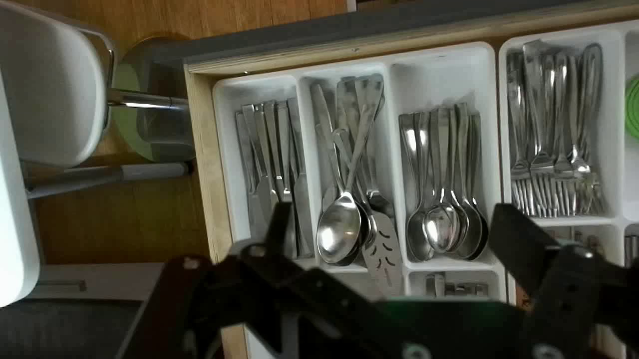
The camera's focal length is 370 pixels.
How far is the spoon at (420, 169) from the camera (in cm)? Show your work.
Physical size ≈ 19.4 cm
Edges: (418, 113), (425, 260)
Apparent size = √((425 − 418)² + (260 − 113)²) = 147 px
Depth = focal length × physical size / apparent size = 370 × 19.4 / 147 = 48.8 cm
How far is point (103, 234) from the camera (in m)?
1.69
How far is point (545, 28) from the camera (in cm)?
43.6
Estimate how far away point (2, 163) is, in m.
0.66
